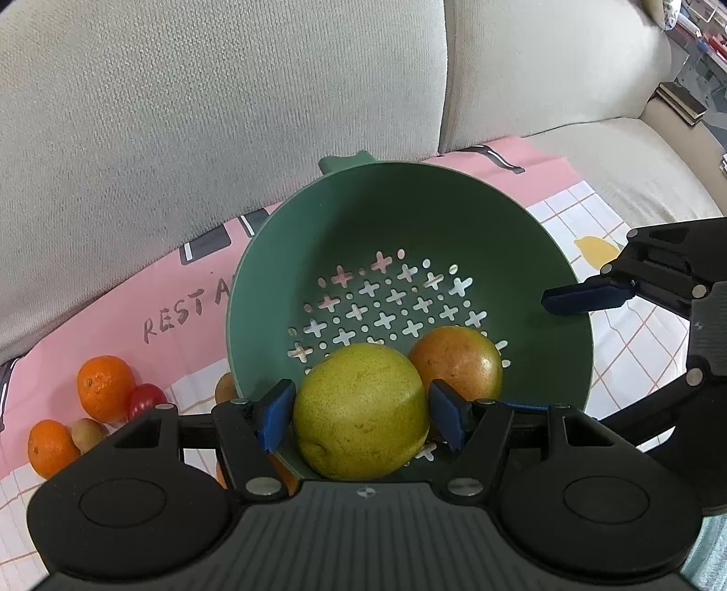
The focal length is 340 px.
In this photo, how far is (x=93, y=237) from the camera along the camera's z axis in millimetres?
211

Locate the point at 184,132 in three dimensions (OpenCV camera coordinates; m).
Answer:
(-0.134, -0.122, 0.211)

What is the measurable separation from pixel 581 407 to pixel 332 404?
128mm

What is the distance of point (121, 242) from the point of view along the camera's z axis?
23.1 centimetres

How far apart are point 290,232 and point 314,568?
7.15 inches

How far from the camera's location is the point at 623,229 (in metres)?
0.31

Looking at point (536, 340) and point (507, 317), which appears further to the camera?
point (507, 317)

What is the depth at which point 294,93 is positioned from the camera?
0.24m

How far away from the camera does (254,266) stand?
0.573ft

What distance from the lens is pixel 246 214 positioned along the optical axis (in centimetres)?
28.9

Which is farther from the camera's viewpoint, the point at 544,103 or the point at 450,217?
the point at 544,103

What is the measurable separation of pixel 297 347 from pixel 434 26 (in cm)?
31.9

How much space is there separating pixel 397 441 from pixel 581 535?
85mm

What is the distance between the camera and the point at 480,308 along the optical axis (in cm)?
24.7

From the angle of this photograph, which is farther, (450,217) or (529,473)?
(450,217)

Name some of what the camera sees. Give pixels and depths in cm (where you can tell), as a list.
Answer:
- green colander [515,237]: 21.3 cm
- yellow-green pear [361,410]: 11.9 cm
- cloth [180,315]: 22.8 cm
- small red fruit [145,400]

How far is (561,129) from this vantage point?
0.44 metres

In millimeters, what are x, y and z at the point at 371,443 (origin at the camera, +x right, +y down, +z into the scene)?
(3, 53, 116)
